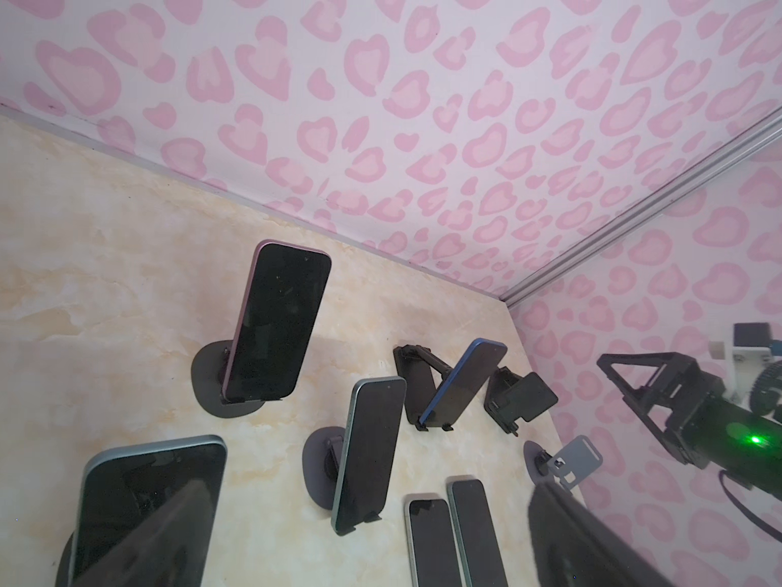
Query: Which side of the purple-edged phone seen at 288,270 needs a block so the blue phone seen at 482,357 can't slide sideways into it, left or right, from the camera's view?
A: right
B: left
Result: A
Query: If I'm facing the camera, should I look to my left or right of the purple-edged phone seen at 288,270 to find the blue phone seen at 482,357?
A: right
B: left
Result: B
Query: Pulled directly away from the camera, would the blue phone seen at 482,357 lead the way ahead of the purple-edged phone seen at 288,270?
A: no
B: yes
Result: B
